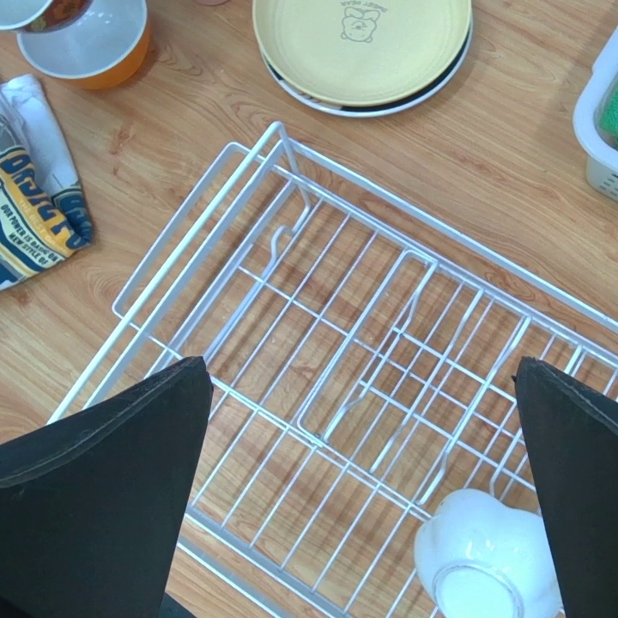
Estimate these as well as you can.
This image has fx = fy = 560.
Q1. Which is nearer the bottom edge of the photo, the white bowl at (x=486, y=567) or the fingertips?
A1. The white bowl at (x=486, y=567) is nearer the bottom of the photo than the fingertips.

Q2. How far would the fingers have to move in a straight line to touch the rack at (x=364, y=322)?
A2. Approximately 32 cm.

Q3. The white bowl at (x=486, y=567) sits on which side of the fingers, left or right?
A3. Pretty sure it's right.

